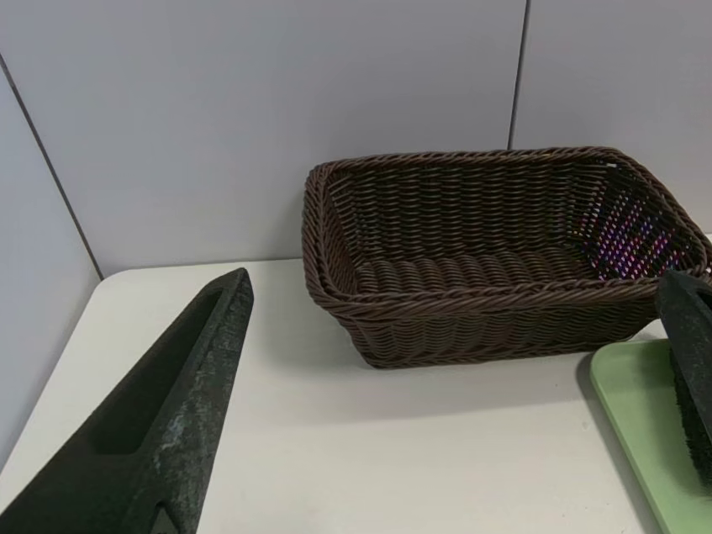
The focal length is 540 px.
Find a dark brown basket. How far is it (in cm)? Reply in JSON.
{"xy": [487, 255], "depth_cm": 53.8}
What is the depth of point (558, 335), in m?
0.421
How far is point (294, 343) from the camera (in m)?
0.459
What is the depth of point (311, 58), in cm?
42.9
